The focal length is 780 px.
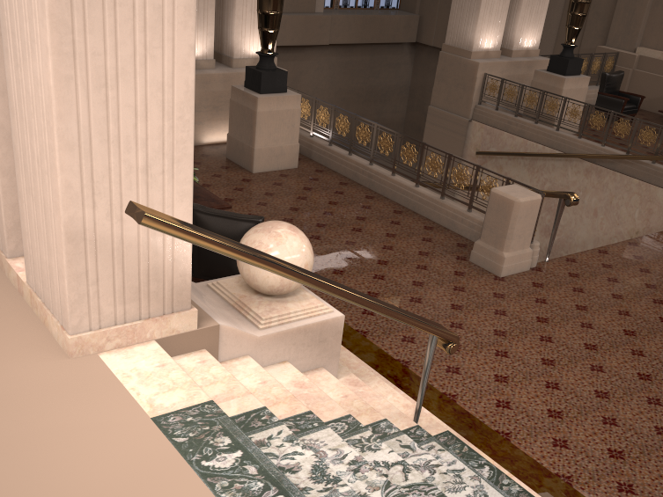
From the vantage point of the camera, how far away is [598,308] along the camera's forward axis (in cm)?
751

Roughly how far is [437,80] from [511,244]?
7.48 metres

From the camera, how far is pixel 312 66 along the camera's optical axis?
20762 mm

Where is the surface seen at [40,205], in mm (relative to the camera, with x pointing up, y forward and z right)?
(216, 3923, -1470)

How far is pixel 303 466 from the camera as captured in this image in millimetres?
3562

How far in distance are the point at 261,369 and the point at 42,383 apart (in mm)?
1298

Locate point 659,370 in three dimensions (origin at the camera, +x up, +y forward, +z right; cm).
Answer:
(-103, 650, 274)

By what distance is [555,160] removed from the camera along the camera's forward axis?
508 inches

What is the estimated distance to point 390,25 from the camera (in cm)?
2110

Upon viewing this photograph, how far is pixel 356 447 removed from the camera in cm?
414

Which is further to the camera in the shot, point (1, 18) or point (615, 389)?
point (615, 389)

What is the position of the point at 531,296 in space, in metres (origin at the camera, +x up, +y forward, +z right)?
(-0.48, 7.59, 1.94)

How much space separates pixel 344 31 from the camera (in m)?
20.3

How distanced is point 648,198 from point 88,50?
9.96 m

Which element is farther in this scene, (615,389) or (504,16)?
(504,16)

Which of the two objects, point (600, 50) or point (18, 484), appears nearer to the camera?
point (18, 484)

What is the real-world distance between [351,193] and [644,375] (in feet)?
14.8

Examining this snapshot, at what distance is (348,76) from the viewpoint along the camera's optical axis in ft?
70.9

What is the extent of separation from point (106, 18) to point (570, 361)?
464 cm

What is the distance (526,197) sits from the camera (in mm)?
7778

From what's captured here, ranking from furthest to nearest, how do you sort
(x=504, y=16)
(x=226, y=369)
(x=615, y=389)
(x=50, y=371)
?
(x=504, y=16) > (x=615, y=389) > (x=226, y=369) > (x=50, y=371)

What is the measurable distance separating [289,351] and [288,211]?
4.31m

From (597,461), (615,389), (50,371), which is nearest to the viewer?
(50,371)
